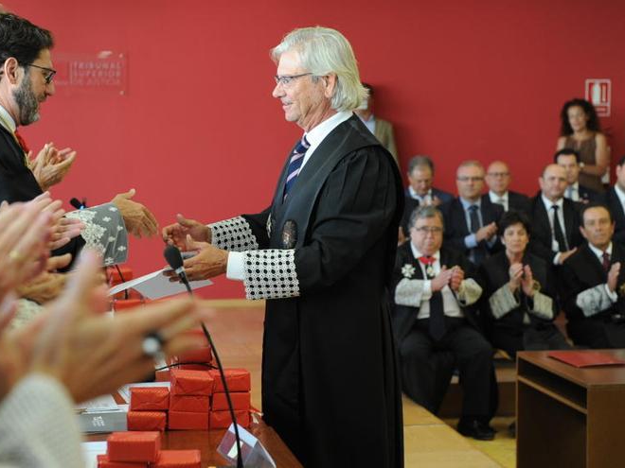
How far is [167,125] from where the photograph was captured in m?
8.12

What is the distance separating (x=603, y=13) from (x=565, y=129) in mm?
1263

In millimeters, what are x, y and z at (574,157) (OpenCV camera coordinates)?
(1977, -579, 7371)

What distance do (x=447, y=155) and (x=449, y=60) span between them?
0.83 m

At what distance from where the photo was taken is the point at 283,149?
826 cm

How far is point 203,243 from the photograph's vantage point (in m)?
2.55

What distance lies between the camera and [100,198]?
802 centimetres

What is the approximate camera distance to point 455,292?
541 cm

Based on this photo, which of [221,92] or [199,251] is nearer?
[199,251]

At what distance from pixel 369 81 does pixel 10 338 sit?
24.7 feet

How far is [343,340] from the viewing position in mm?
2535

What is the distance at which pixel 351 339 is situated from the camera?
254cm

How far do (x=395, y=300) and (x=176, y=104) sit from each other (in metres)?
3.51

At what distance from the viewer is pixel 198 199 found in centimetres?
818

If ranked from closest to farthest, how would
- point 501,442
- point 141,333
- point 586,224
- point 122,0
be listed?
point 141,333 < point 501,442 < point 586,224 < point 122,0

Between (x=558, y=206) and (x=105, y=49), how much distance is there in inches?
151

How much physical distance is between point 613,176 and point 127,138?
14.1 ft

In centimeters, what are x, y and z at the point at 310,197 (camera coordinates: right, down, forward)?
(-1, -10, 258)

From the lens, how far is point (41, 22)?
7838 millimetres

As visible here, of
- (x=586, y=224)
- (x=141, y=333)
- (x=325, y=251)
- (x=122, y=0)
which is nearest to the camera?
(x=141, y=333)

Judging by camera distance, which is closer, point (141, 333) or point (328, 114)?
point (141, 333)

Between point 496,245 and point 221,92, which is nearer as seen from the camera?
point 496,245

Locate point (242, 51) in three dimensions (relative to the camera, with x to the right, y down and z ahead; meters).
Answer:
(-0.59, -1.54, 8.16)
